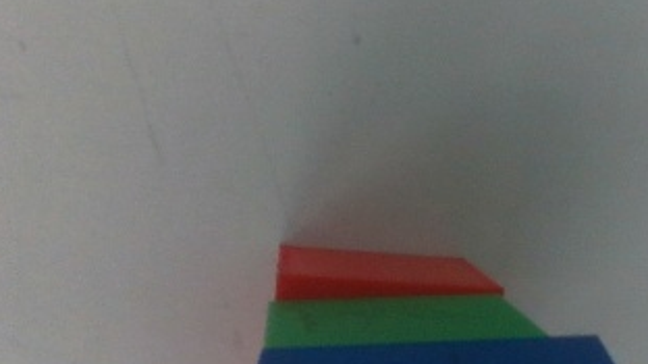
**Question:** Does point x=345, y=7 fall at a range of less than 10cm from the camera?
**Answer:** no

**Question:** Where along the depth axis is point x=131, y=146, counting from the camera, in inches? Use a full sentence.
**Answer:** The distance from the camera to point x=131, y=146 is 10in.

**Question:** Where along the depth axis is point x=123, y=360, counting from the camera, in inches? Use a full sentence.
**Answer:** Measured from the camera, point x=123, y=360 is 10in away.

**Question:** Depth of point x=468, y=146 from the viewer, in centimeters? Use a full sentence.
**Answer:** Point x=468, y=146 sits 25cm from the camera.

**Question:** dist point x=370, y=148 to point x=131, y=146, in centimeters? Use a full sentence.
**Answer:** Point x=370, y=148 and point x=131, y=146 sit about 6cm from each other.

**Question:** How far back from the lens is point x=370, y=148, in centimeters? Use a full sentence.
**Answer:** Point x=370, y=148 lies at roughly 25cm from the camera.

